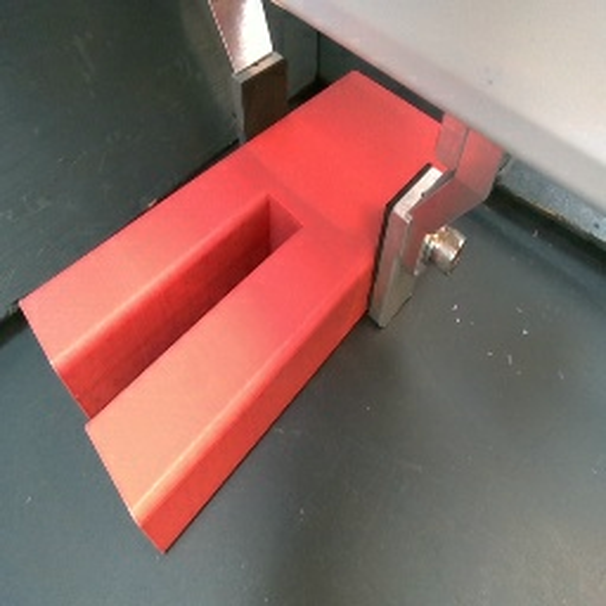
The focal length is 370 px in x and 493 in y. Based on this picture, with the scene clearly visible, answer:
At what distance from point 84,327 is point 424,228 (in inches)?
3.98

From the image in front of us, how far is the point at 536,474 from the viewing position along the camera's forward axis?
10.9 centimetres

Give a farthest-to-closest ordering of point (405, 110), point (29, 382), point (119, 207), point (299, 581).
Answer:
point (405, 110), point (119, 207), point (29, 382), point (299, 581)

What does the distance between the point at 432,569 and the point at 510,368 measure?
60 mm

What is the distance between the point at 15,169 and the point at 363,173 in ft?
0.40

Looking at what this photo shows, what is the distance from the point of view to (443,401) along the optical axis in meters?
0.12

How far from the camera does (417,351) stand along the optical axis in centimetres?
12.9

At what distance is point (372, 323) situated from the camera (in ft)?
0.44

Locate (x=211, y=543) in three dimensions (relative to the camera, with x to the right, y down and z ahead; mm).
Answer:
(-22, 47, 98)

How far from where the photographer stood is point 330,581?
95 mm

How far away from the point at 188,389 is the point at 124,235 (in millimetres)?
50

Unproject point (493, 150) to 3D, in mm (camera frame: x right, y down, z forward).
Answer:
(50, -29, 93)

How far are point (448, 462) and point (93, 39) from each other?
163mm

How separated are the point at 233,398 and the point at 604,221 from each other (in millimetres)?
150

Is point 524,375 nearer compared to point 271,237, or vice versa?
point 524,375

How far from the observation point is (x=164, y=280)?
0.376ft

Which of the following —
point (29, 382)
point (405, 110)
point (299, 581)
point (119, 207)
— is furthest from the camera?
point (405, 110)

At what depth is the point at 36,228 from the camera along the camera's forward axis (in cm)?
12.5

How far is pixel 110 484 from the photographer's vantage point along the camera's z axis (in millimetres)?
104

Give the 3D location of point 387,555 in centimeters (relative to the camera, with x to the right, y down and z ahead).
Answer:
(2.4, 5.0, 9.8)

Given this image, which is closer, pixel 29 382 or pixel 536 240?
pixel 29 382

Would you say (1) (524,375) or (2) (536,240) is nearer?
(1) (524,375)

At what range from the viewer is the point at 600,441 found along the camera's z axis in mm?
115
